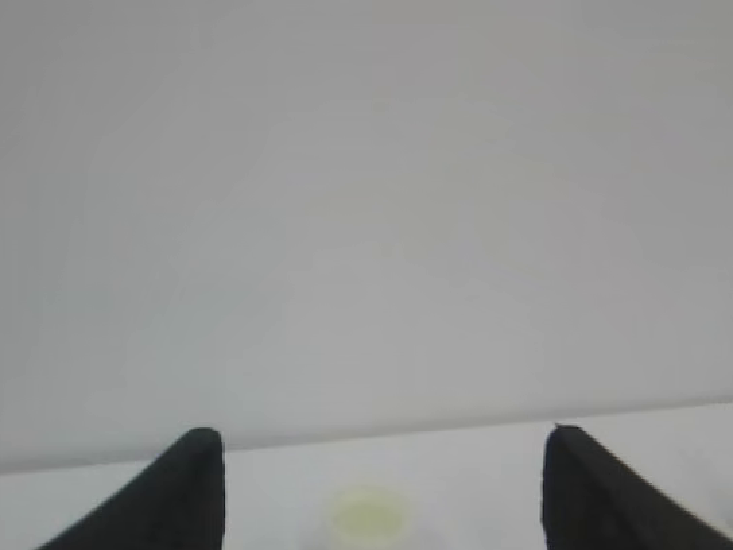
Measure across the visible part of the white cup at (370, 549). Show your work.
Actual span ≈ 5.6 cm
Edge pixels: (329, 549), (402, 549)
Span in pixels = 402 - 329 = 73 px
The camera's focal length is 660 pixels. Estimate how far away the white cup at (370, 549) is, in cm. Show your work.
Distance from the camera = focal length × actual span / span in pixels = 660 × 5.6 / 73 = 50.6 cm
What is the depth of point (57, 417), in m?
0.68
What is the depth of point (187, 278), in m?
0.64
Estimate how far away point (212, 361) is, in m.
0.68
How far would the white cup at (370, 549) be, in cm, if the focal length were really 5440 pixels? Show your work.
Distance from the camera = focal length × actual span / span in pixels = 5440 × 5.6 / 73 = 417.3 cm
